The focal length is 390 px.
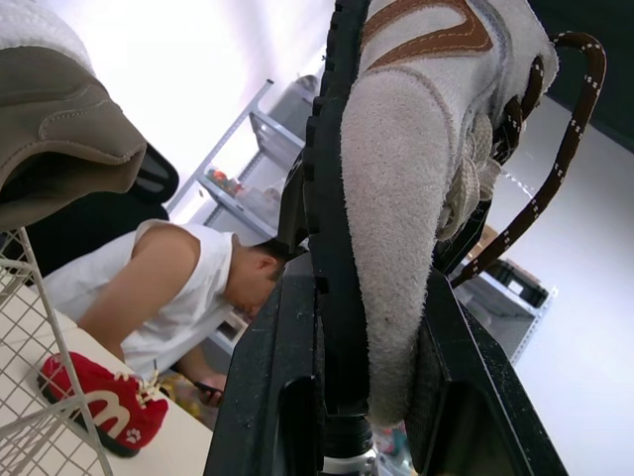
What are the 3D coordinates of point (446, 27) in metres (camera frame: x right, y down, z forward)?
(0.032, -0.054, 0.101)

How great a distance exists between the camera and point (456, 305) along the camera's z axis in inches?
2.77

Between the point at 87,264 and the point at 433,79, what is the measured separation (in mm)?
985

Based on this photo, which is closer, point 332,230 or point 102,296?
point 332,230

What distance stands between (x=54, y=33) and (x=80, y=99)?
0.136 ft

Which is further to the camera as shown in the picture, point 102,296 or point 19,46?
point 102,296

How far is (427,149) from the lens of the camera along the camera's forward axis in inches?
2.81

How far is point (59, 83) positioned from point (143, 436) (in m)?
0.407

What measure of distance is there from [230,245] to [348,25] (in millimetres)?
943

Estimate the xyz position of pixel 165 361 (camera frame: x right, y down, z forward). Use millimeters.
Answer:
(-390, 320, 970)

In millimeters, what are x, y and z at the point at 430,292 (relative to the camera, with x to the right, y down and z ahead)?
(21, 11, 74)

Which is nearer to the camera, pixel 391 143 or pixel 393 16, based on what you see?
pixel 391 143

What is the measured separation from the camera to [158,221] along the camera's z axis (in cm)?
90.9

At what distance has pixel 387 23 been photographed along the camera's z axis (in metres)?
0.110

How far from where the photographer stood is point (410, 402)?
0.070 m

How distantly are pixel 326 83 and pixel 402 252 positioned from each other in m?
0.063

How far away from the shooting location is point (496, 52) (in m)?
0.101

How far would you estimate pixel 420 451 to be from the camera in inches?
2.59

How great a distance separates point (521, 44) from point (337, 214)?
82 millimetres

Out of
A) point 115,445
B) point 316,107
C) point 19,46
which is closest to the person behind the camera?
point 316,107

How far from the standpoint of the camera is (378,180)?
71mm

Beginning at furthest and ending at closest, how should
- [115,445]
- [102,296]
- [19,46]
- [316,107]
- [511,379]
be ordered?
1. [102,296]
2. [115,445]
3. [19,46]
4. [316,107]
5. [511,379]

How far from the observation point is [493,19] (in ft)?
0.351
